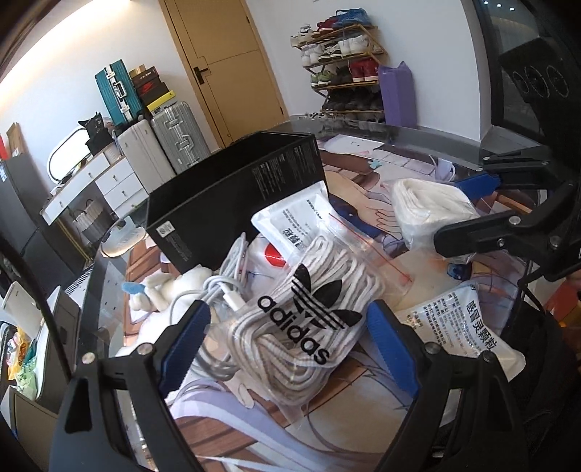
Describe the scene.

Black gripper fingers reach over a table with a colourful printed surface, holding clear-wrapped packages near an open black box. White printed packets and a white cable lie on the table too. Behind it are a wooden door, suitcases, a white set of drawers and a rack of shoes.

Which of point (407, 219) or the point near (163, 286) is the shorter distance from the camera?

point (407, 219)

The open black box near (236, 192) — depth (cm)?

roughly 18.2 cm

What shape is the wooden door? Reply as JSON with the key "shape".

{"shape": "rectangular"}

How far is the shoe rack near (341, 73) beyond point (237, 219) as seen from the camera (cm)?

roughly 109.9 cm

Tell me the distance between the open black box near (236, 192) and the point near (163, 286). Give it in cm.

roughly 10.8 cm

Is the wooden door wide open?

No, the wooden door is closed.

